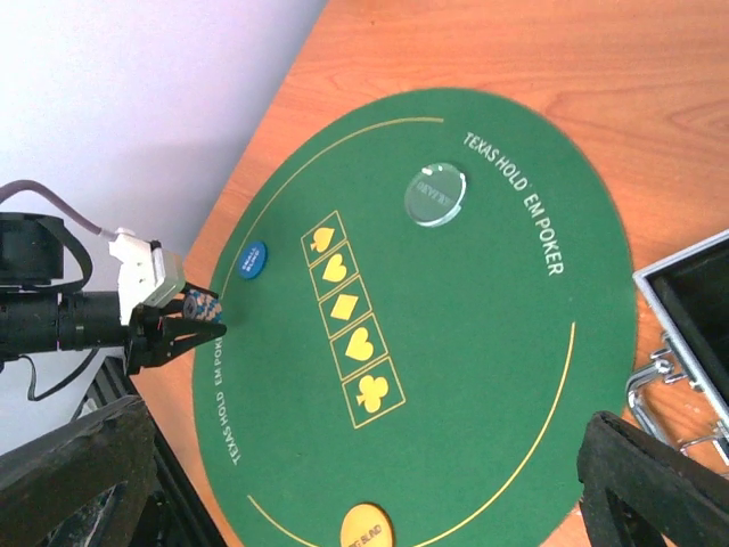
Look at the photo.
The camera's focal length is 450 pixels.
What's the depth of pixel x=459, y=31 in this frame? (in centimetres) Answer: 47.0 cm
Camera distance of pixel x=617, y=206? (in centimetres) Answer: 31.8 cm
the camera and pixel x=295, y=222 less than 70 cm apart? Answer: Yep
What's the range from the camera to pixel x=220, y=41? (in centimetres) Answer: 64.6 cm
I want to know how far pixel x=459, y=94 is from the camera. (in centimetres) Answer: 44.0 cm
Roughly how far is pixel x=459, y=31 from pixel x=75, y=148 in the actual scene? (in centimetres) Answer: 50.0 cm
